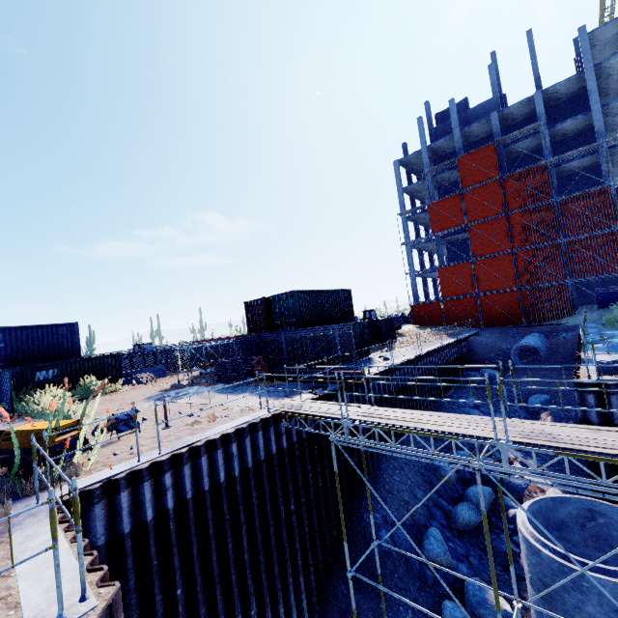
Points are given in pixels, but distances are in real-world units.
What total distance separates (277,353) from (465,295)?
26.5m

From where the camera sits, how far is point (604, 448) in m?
5.58

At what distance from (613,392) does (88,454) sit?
50.5 ft

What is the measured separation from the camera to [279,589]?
9.87m

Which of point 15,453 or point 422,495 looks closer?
point 15,453

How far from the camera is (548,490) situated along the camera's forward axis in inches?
558

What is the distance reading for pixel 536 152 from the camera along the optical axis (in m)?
35.6

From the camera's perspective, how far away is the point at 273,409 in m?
11.3

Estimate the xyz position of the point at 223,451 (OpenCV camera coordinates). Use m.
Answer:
(-2.55, 4.25, 9.21)

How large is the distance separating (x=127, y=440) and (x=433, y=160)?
1874 inches

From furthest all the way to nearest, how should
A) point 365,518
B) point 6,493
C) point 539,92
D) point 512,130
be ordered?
point 512,130 > point 539,92 > point 365,518 > point 6,493

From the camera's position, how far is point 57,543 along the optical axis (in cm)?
353

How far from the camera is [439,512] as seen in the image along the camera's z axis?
13688 millimetres

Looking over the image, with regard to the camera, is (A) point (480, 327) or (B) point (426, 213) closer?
(A) point (480, 327)

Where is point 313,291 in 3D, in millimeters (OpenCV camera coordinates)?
(295, -1213, 20984)

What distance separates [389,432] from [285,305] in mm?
9751

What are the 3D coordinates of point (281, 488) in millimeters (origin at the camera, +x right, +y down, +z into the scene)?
(-946, 6155, 10617)

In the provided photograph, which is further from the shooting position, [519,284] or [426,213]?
[426,213]

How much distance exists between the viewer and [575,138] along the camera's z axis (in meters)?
33.3

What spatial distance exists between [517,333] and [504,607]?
2561 cm

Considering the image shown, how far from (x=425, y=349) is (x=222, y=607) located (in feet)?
61.8

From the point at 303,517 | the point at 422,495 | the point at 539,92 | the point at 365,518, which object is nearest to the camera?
the point at 303,517

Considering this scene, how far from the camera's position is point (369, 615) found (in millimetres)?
10570
